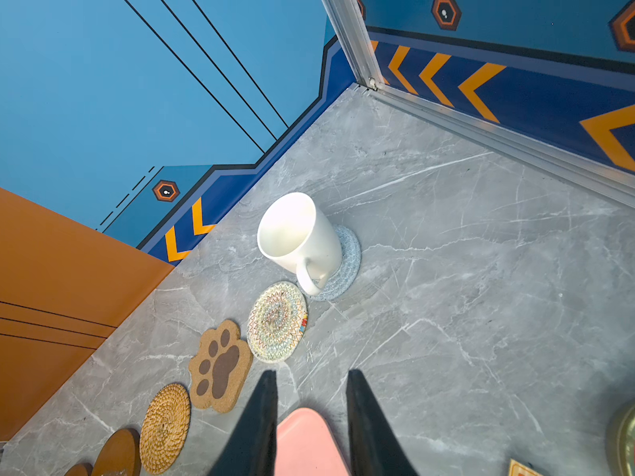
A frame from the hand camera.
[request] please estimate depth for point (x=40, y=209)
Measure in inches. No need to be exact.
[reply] ~17 inches
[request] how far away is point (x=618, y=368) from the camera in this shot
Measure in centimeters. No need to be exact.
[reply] ~21 centimeters
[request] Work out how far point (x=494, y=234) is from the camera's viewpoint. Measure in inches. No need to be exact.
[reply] ~12 inches
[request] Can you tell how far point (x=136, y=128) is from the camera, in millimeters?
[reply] ~445 millimeters
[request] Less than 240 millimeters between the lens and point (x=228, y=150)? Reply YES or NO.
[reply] NO
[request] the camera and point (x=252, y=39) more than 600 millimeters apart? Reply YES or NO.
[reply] NO
